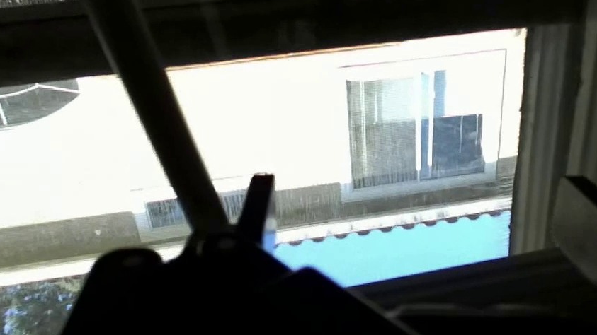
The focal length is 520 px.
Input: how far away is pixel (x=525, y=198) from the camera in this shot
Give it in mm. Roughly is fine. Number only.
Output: 314
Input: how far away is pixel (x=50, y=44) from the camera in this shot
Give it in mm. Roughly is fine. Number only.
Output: 209
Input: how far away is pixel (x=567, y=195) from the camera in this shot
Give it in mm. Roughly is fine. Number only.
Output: 150
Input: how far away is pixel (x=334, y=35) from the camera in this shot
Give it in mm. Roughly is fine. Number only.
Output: 231
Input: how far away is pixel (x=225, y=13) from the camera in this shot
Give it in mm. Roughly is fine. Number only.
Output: 217
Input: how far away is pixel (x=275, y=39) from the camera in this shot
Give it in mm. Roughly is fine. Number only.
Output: 226
